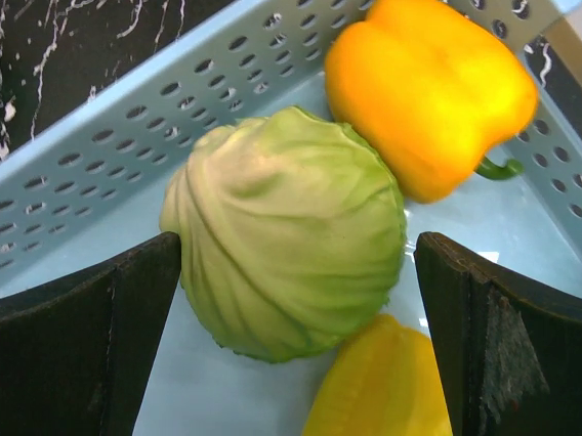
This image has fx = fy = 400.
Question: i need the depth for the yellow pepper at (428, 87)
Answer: Around 0.147 m.

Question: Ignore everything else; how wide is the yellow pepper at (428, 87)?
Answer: Around 0.062 m.

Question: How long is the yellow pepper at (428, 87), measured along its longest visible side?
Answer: Around 0.088 m.

